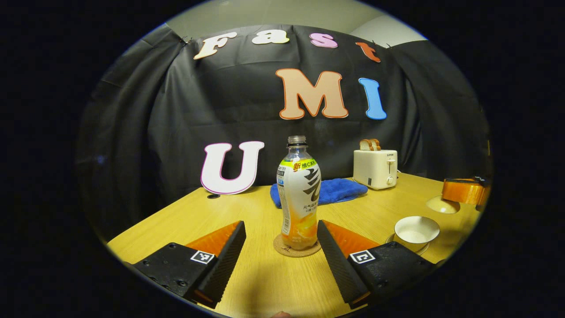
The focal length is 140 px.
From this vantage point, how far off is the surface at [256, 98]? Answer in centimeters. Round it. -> 61
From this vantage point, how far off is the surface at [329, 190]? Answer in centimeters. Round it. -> 43
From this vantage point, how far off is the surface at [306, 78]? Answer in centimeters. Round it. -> 60
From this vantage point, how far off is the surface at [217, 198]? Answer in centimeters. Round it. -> 48
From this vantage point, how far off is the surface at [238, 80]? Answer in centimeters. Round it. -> 59
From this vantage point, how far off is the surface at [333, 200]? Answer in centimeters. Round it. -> 39
